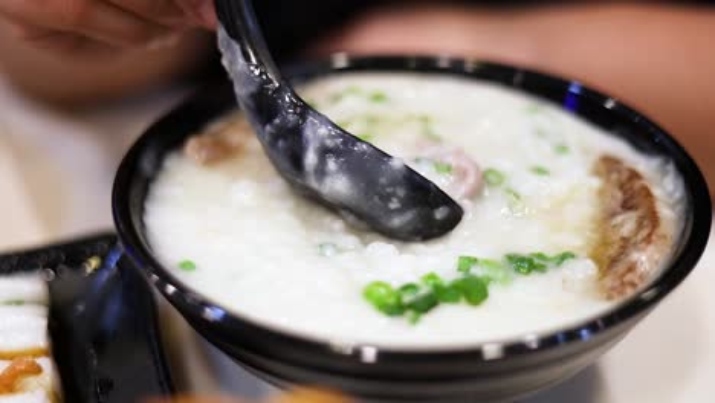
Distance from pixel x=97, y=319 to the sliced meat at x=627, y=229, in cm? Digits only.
15.2

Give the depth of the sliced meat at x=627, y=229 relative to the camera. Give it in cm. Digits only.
33.6

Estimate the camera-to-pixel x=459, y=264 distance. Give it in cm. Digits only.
32.0

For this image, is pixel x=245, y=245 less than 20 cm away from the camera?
No.

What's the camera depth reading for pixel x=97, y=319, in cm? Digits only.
36.4

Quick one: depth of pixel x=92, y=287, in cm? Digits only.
37.5

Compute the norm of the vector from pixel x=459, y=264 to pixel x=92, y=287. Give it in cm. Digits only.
11.9

